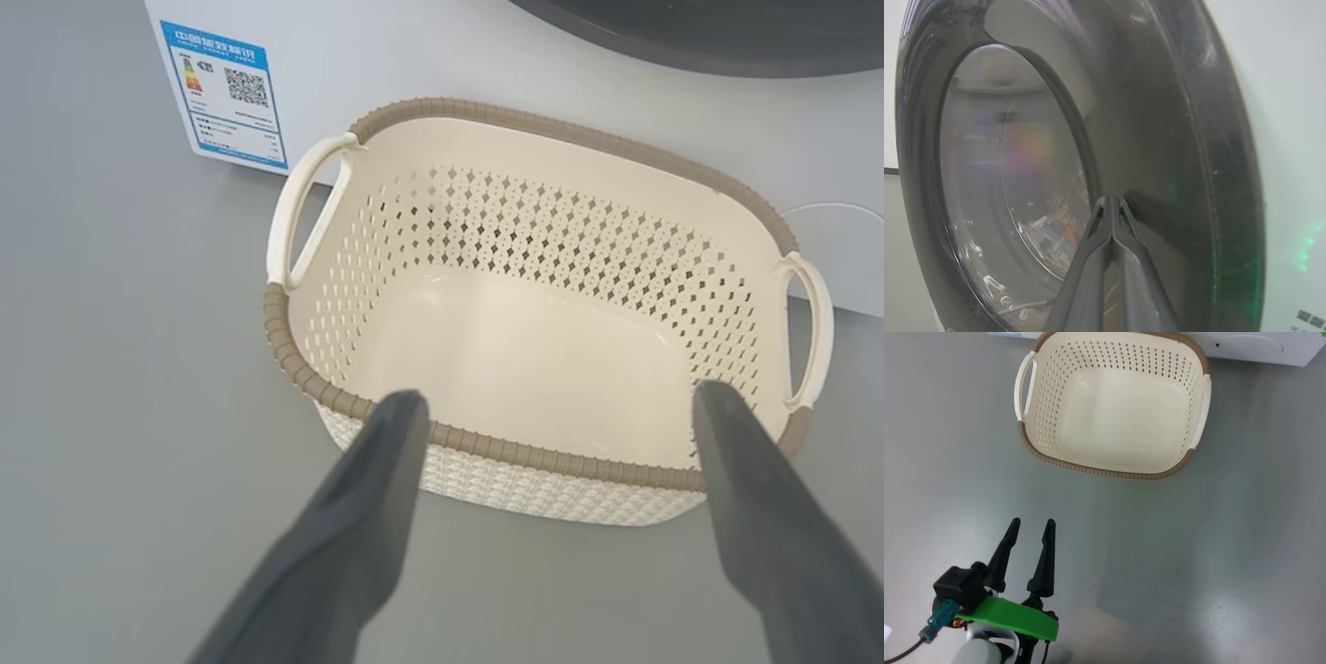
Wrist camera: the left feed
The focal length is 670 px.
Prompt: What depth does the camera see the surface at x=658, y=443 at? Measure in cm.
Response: ~42.8 centimetres

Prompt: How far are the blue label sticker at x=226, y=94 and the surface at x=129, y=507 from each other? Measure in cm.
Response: ~24.9 centimetres

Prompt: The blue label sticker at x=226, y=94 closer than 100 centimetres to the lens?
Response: yes

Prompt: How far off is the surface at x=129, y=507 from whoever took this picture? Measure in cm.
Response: ~39.5 centimetres

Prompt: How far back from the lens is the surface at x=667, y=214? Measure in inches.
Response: ~16.3 inches

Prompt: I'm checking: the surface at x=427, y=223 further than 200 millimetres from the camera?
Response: yes

